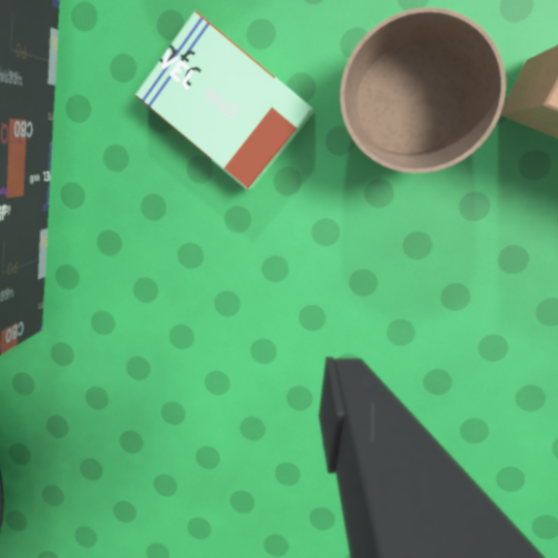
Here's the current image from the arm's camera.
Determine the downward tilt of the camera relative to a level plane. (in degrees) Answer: Around 77°
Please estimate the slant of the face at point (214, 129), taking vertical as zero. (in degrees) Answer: Around 90°
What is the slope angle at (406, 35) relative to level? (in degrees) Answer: Around 78°
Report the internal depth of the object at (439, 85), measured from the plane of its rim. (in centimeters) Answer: Around 3.8 centimetres
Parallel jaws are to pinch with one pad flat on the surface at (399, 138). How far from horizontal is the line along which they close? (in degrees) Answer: Around 90°
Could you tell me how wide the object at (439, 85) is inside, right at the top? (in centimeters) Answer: Around 5.1 centimetres
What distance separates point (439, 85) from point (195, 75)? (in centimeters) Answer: Around 9.6 centimetres
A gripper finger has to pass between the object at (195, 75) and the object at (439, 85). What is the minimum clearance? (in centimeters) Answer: Around 1.3 centimetres
